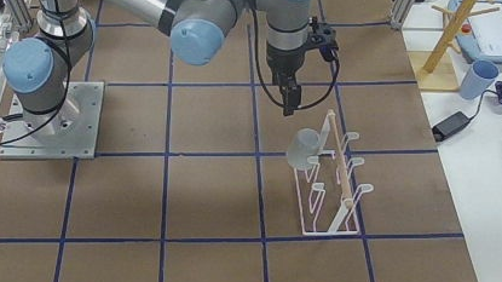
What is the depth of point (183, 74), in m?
1.314
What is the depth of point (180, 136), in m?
1.211
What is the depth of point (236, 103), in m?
1.262
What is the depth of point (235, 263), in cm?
103.3
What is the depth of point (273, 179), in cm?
114.4
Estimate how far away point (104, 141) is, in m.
1.203
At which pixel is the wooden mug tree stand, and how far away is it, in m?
(437, 69), 1.399 m
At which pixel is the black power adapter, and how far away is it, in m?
(459, 120), 1.296 m
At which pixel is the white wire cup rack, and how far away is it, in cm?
(328, 195), 111.6 cm
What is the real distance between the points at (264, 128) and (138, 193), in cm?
38.3
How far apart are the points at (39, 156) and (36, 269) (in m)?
0.308
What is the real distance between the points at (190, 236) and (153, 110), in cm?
39.4
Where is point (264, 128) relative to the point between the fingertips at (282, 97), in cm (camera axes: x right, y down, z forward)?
-1.0, 4.3, 24.4
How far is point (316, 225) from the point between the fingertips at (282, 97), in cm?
31.9
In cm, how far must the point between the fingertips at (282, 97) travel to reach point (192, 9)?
35.4
